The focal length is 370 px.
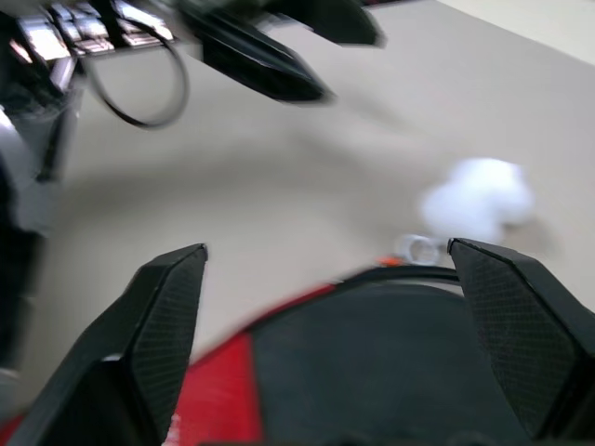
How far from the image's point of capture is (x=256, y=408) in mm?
166

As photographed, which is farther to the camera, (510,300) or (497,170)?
(497,170)

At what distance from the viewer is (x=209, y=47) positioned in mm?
176

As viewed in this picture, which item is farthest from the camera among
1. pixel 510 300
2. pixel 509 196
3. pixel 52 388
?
pixel 509 196

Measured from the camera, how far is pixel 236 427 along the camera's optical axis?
15.8cm

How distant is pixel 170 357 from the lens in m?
0.07

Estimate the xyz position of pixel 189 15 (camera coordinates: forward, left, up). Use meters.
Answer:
(0.172, 0.049, 0.099)

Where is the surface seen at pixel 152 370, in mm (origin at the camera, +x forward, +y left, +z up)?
(65, 25, -26)

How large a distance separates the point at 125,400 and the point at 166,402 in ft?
0.04

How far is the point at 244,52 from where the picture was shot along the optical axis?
16.9cm

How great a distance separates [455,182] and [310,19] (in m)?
0.15

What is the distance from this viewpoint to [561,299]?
2.62 inches

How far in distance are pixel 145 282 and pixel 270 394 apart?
0.12 metres

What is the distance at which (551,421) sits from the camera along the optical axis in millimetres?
64

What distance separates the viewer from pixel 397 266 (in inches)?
8.62

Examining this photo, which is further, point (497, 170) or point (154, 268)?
point (497, 170)

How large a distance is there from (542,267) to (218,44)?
0.522 feet

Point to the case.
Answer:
[390,372]
